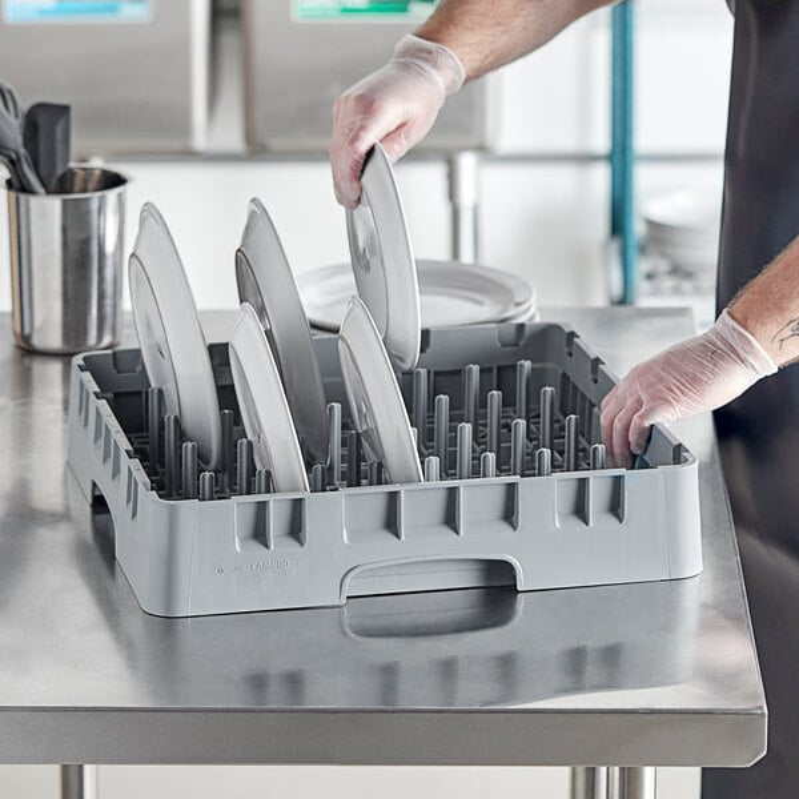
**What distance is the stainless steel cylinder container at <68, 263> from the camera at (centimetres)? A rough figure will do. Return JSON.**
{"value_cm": 251}

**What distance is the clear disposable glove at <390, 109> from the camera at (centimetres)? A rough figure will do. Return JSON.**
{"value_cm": 241}

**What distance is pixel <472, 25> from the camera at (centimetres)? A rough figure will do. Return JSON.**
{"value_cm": 253}

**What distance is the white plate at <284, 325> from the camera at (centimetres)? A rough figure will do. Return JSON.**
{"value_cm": 217}

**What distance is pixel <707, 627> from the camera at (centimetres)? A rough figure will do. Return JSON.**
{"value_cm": 195}

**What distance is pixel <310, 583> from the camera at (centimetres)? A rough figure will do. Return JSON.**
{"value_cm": 195}

